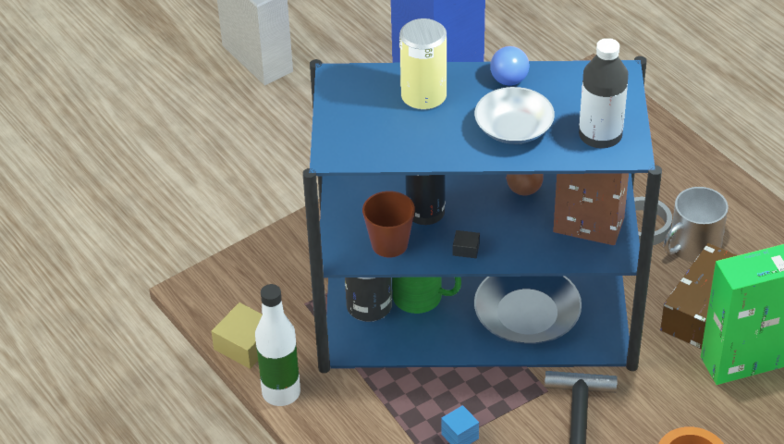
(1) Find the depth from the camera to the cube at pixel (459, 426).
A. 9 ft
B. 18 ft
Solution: A. 9 ft
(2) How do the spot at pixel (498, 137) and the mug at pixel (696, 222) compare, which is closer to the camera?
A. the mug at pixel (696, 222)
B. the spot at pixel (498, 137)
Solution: B. the spot at pixel (498, 137)
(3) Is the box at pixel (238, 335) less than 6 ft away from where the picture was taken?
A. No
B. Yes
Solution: A. No
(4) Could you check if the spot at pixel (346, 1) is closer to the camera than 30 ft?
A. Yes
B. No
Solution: A. Yes
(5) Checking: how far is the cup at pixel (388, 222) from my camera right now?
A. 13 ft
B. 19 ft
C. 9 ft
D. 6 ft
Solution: C. 9 ft
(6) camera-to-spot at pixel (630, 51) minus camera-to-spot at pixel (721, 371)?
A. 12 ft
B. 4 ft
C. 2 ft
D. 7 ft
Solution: D. 7 ft
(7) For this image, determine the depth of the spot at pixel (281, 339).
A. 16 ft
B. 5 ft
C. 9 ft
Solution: C. 9 ft
